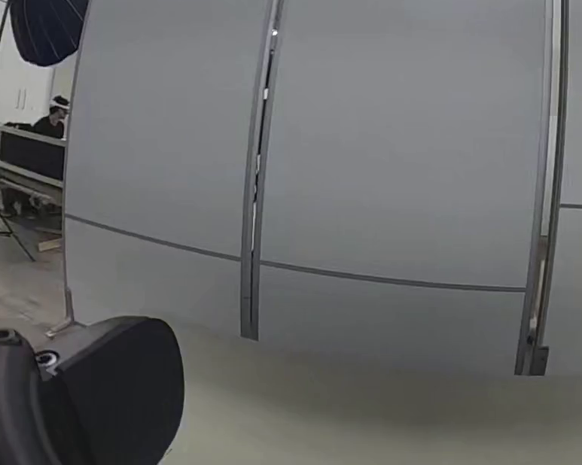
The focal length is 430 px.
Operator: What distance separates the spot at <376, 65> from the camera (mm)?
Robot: Roughly 1326 mm.
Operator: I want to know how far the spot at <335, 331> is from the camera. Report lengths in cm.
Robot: Roughly 152.0 cm from the viewpoint.
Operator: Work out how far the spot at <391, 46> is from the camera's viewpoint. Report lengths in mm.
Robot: About 1298 mm from the camera.
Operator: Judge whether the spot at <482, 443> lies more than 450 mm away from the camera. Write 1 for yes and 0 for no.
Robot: 1
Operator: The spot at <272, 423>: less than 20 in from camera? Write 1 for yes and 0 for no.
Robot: 0
